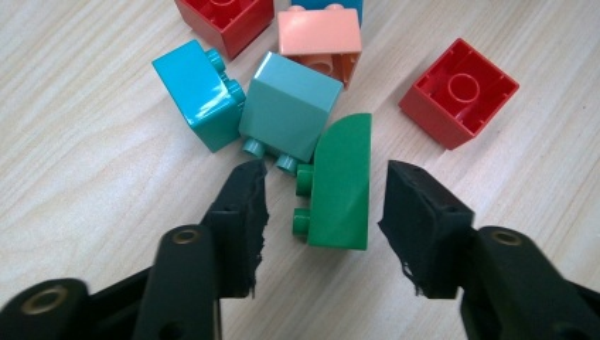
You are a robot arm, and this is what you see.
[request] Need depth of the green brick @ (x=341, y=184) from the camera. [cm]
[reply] 10.7 centimeters
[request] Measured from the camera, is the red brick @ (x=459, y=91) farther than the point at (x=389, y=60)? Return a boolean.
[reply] false
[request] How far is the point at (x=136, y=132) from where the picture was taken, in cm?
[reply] 14.1 centimeters
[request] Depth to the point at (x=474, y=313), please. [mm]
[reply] 66 millimeters
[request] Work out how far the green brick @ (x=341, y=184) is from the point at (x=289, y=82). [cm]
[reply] 4.2 centimeters
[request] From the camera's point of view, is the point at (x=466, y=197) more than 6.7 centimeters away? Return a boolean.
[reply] true
